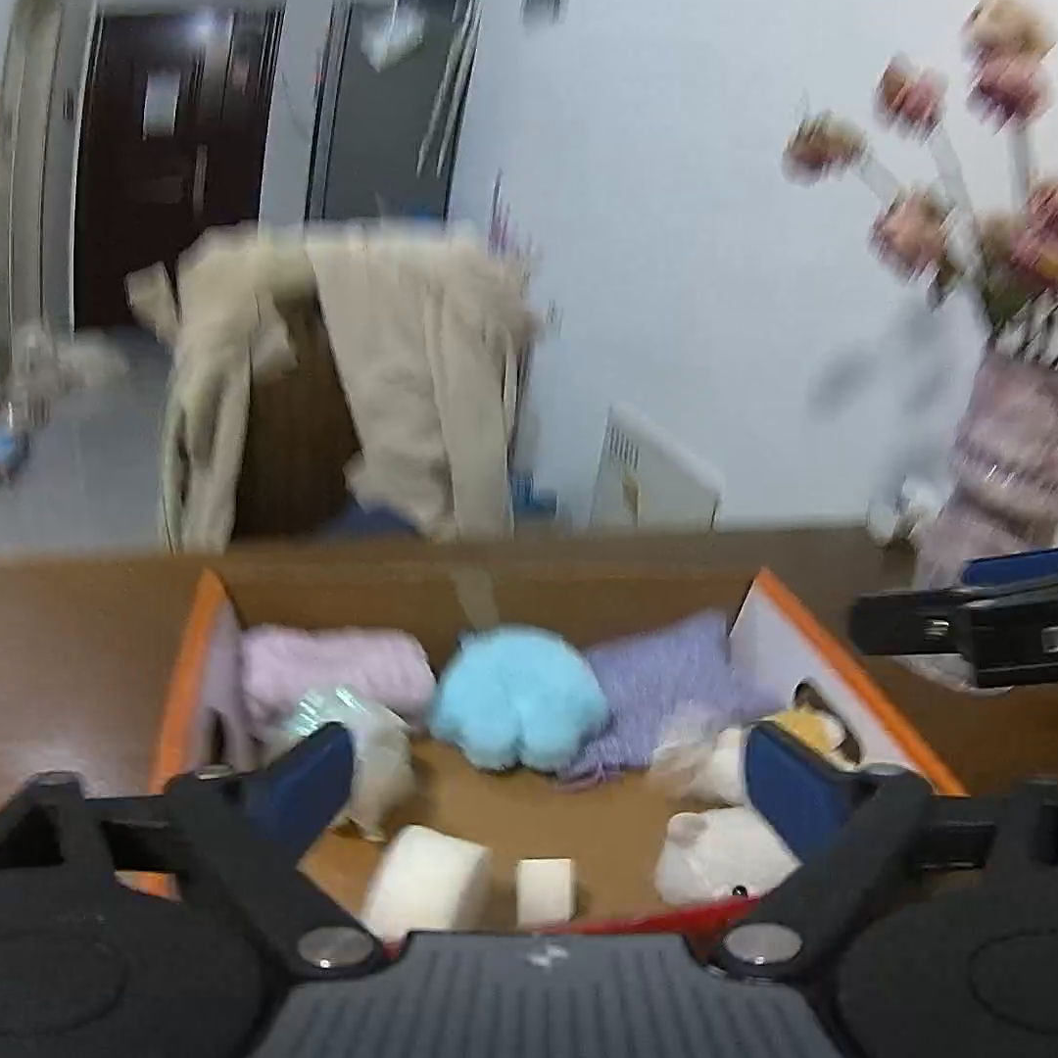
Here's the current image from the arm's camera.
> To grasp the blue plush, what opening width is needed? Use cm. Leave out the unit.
8.0
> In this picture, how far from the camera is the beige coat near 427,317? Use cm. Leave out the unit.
98.1
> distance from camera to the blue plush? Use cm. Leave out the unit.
36.2
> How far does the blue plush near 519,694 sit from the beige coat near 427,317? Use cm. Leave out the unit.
75.4
